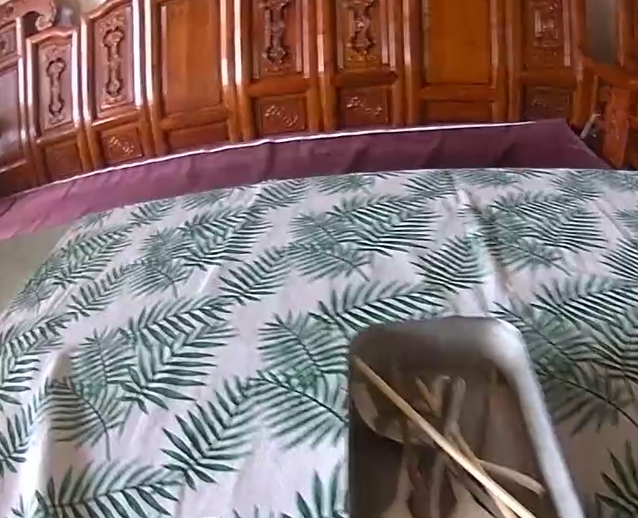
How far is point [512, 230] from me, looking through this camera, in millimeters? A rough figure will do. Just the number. 567
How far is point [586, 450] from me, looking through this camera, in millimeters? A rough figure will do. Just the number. 298
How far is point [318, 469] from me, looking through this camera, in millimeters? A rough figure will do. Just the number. 325
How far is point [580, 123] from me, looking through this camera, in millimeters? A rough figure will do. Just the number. 1210
